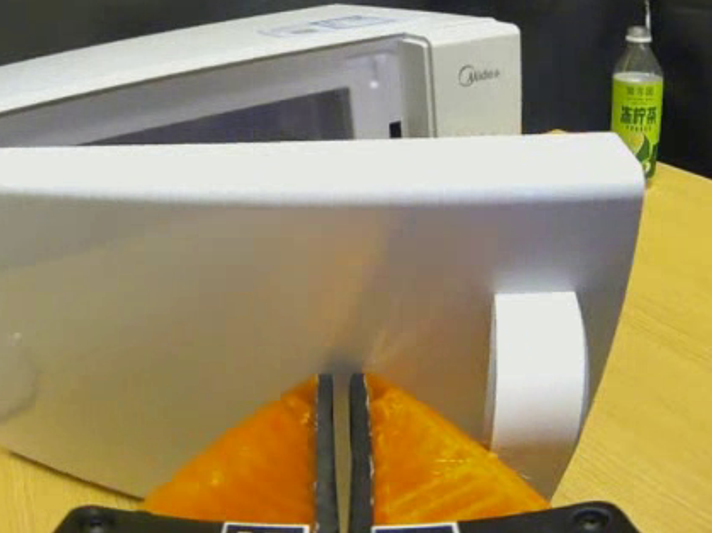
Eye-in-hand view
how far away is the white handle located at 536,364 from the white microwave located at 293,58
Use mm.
The distance is about 220 millimeters.

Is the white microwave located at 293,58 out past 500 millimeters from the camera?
nope

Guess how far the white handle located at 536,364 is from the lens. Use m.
That's 0.122 meters.

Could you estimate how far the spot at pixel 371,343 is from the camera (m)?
0.147 meters, roughly.

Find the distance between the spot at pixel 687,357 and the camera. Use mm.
The depth is 334 millimeters.

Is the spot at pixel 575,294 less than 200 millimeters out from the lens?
yep

